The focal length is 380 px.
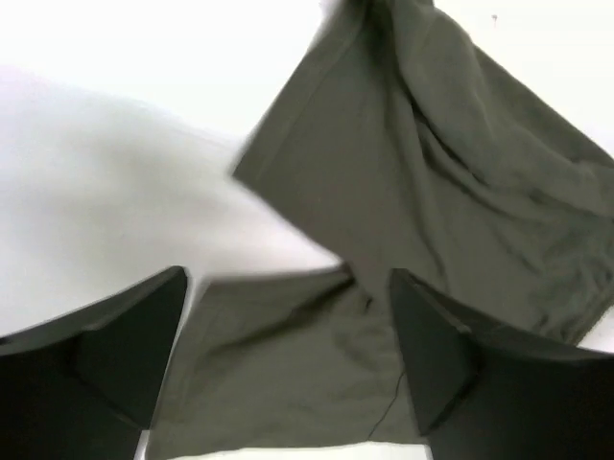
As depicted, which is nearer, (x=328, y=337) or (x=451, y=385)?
(x=451, y=385)

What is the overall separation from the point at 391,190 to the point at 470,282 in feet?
0.492

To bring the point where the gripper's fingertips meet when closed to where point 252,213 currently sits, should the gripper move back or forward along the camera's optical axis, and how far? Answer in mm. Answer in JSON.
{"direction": "forward", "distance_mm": 126}

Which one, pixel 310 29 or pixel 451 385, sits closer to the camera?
pixel 451 385

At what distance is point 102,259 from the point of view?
25.5 centimetres

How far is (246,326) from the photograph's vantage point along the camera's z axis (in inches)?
12.34

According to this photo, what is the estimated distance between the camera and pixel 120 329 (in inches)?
3.82

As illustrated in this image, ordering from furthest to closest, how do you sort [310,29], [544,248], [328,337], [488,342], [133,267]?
1. [544,248]
2. [328,337]
3. [133,267]
4. [310,29]
5. [488,342]

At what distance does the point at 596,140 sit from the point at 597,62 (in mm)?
73

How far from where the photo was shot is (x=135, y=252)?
26.1 centimetres

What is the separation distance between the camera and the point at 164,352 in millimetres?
128

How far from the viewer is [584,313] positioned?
0.467 meters

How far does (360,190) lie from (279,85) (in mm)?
100

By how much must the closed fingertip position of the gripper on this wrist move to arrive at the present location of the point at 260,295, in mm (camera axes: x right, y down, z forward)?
(-26, 33, 156)

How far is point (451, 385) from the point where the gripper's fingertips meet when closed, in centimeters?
7.7

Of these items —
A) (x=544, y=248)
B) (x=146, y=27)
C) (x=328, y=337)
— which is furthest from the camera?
(x=544, y=248)

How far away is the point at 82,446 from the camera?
8.3 cm

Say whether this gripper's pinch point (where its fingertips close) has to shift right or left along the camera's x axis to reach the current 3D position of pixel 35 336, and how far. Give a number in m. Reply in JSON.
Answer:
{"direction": "left", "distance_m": 0.051}

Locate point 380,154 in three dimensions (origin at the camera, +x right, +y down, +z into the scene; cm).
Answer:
(6.1, -6.0, 28.5)

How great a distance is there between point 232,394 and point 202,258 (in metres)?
0.144

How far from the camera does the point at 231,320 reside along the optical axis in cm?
30.7

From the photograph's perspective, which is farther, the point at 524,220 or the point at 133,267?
the point at 524,220

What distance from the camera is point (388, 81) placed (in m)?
0.263

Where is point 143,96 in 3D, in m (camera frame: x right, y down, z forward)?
(-0.093, -0.082, 0.223)

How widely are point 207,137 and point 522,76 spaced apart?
0.252 meters

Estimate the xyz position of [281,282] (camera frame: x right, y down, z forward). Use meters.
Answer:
(-0.015, 0.039, 0.306)

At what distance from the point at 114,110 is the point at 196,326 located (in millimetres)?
168
